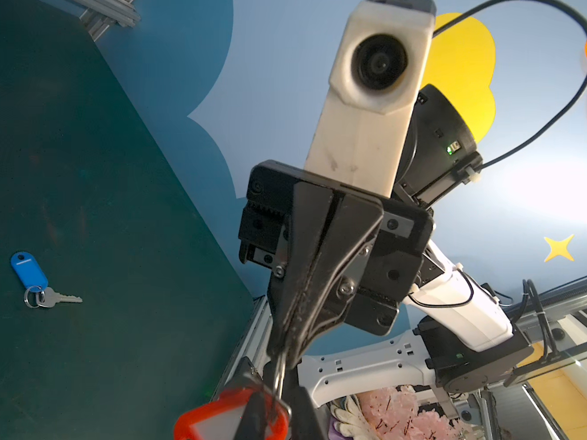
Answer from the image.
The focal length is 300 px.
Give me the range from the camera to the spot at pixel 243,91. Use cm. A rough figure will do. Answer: About 65 cm
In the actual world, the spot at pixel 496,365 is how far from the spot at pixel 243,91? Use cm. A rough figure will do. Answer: About 63 cm
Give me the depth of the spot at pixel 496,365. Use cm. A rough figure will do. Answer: About 39 cm
